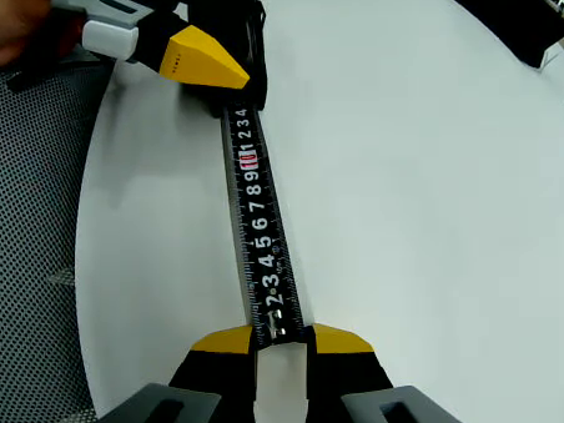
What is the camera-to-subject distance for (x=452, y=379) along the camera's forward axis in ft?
0.374

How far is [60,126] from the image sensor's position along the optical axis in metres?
0.166

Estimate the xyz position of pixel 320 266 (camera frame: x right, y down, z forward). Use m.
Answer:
(0.021, 0.030, 0.142)

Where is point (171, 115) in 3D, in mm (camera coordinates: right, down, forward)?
(-85, -73, 181)

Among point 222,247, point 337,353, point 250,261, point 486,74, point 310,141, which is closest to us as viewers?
point 337,353

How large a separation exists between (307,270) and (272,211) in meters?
0.039

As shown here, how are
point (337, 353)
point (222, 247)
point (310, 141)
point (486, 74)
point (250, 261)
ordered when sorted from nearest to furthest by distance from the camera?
point (337, 353), point (250, 261), point (222, 247), point (310, 141), point (486, 74)

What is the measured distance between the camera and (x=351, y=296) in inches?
5.36

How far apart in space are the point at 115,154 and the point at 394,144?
0.207 m

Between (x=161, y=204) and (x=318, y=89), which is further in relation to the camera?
(x=318, y=89)

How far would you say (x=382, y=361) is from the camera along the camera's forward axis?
12.3cm

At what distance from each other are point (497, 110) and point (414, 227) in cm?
17.5

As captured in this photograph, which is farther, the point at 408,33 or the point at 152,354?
the point at 408,33

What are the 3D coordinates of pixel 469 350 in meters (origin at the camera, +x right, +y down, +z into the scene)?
(0.119, 0.091, 0.120)

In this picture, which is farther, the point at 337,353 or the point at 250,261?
the point at 250,261

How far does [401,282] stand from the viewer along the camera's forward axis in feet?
0.451

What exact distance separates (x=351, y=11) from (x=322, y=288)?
29.2cm

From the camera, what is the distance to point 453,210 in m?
0.151

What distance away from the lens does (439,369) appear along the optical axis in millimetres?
118

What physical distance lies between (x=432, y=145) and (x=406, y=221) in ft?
0.221

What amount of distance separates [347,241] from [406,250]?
37 mm

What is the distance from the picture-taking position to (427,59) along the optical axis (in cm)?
20.4

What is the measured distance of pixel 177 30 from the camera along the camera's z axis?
111 mm
